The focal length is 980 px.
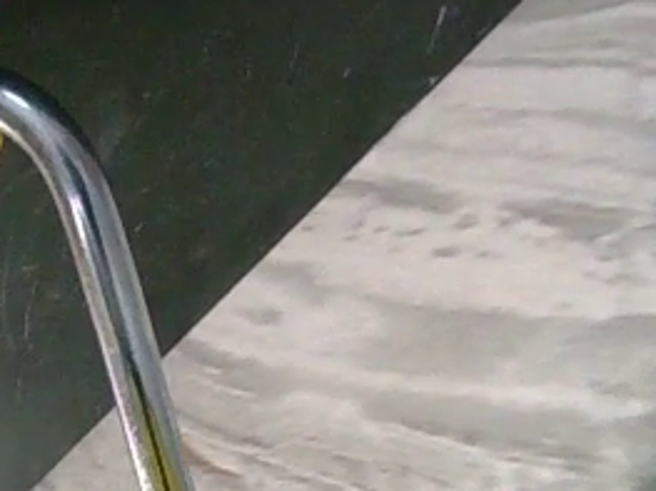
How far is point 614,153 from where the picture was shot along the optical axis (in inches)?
3.85

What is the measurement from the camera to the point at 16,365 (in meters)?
0.121

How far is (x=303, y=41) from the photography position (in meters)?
0.098

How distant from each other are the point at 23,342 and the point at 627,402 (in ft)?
0.230

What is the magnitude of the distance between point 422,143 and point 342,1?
24mm

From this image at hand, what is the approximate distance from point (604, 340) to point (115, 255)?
0.164ft

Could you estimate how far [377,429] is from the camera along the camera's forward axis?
4.45 inches

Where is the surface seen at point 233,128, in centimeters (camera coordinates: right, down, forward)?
(-1.0, -1.2, 10.3)

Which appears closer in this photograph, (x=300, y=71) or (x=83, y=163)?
(x=83, y=163)

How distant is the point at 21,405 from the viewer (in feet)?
0.427

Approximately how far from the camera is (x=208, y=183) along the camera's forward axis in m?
0.110

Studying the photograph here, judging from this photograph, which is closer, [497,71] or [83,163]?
[83,163]

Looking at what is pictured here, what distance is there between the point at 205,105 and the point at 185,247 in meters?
0.026

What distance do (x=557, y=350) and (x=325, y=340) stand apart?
0.032 metres

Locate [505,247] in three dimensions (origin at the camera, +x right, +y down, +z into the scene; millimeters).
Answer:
(19, 0, 105)

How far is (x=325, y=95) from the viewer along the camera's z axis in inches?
4.24

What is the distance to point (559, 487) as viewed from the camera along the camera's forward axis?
0.318 feet

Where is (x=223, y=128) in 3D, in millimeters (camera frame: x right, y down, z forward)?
(-11, -12, 103)

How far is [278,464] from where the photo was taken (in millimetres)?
123
